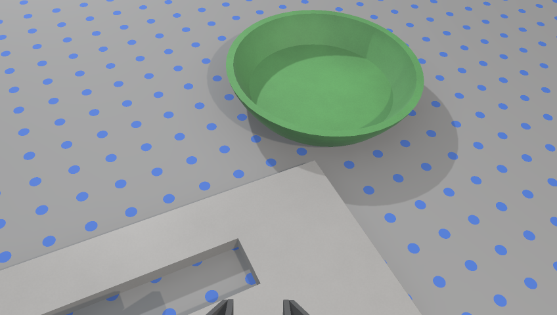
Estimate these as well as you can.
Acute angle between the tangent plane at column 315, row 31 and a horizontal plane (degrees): 60
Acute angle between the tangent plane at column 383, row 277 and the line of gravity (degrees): 90
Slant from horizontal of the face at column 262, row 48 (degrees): 58
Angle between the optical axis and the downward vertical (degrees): 41
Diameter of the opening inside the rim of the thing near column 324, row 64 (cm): 12.1
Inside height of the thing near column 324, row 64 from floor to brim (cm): 2.0
